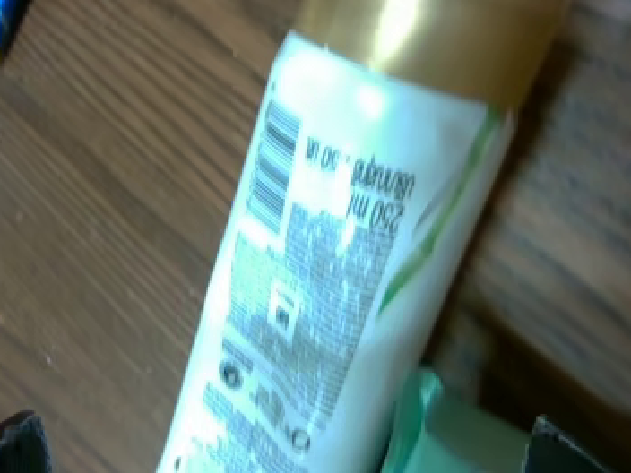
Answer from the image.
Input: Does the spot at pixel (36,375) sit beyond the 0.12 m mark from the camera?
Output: Yes.
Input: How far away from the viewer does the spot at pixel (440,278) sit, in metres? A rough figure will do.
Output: Roughly 0.11 m.
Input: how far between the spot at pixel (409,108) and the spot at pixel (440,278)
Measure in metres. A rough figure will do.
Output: Roughly 0.03 m.
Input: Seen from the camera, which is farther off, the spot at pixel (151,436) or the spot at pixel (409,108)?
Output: The spot at pixel (151,436).
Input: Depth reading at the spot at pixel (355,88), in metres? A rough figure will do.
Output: Roughly 0.10 m.
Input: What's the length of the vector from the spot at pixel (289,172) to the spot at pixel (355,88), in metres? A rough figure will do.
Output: Roughly 0.02 m.
